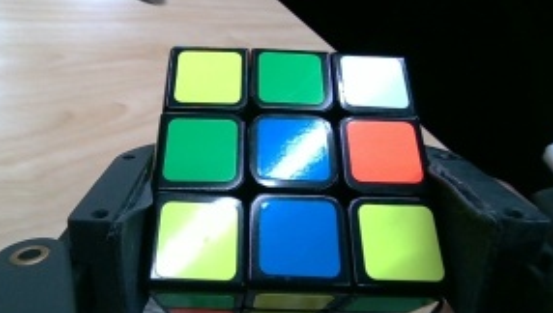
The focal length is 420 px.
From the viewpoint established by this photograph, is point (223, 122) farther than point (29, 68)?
No

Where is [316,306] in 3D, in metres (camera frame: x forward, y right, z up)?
(0.083, 0.008, -0.030)

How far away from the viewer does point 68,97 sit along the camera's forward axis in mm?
286

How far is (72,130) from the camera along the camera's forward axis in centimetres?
26.6

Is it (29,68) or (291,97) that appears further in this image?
(29,68)

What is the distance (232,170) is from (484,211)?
4.6cm

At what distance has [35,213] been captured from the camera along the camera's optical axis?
0.21 meters

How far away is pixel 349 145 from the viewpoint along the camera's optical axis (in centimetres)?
9.1

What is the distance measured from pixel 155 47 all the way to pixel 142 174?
13.10 inches

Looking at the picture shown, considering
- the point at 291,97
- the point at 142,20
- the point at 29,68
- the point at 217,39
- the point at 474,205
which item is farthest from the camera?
the point at 217,39

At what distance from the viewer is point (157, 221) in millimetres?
79

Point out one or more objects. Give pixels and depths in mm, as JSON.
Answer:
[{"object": "cube", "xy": [294, 186], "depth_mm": 86}]

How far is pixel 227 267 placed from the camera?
0.247 feet

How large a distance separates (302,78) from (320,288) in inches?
1.89

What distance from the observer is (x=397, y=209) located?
84 millimetres

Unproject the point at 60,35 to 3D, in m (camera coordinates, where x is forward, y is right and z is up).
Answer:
(0.330, -0.175, 0.099)

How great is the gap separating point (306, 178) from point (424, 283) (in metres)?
0.03

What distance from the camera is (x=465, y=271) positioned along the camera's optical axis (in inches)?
3.01
